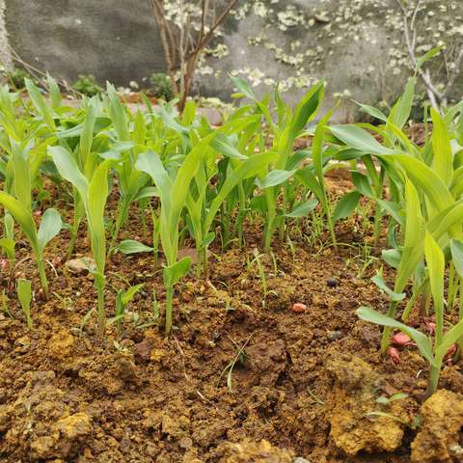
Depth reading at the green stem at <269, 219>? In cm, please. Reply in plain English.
Measured from the camera, the green stem at <269, 219> is 60.8 centimeters away.
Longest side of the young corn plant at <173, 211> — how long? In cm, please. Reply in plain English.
From one end to the other, the young corn plant at <173, 211> is roughly 14.1 centimeters.
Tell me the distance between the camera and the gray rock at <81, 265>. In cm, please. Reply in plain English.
The camera is separated from the gray rock at <81, 265> by 59.0 centimeters.
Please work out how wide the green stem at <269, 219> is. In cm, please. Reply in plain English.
The true width of the green stem at <269, 219> is 0.6 centimeters.
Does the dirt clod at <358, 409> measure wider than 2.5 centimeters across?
Yes
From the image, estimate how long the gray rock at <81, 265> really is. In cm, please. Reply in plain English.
Tip to tip, the gray rock at <81, 265> measures about 2.4 centimeters.
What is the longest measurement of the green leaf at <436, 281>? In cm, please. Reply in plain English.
The longest side of the green leaf at <436, 281> is approximately 6.8 centimeters.
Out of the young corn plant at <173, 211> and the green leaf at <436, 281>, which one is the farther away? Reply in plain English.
Between the green leaf at <436, 281> and the young corn plant at <173, 211>, the one that lies farther from the camera is the young corn plant.
